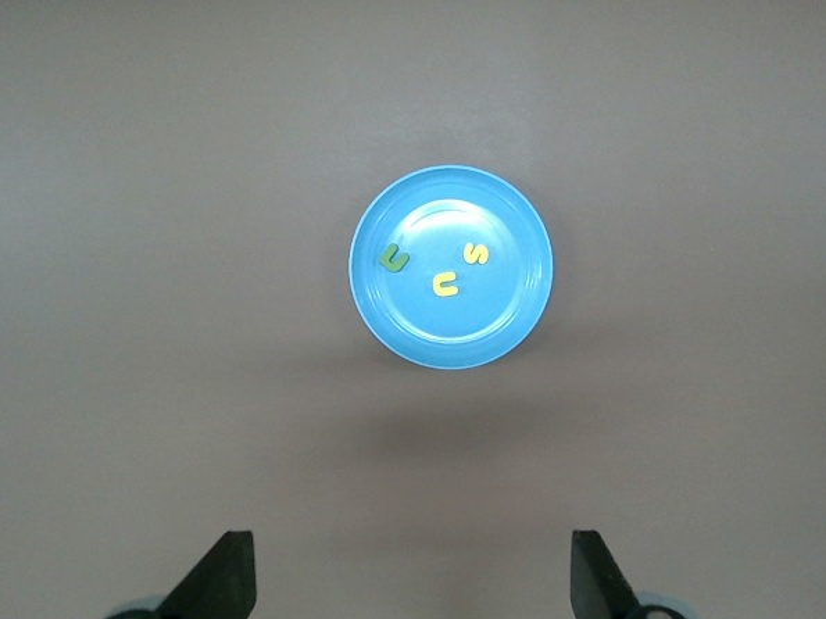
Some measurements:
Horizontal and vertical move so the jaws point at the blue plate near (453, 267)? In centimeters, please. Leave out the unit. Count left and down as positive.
[-1.4, -10.1]
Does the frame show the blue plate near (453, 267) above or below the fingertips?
above
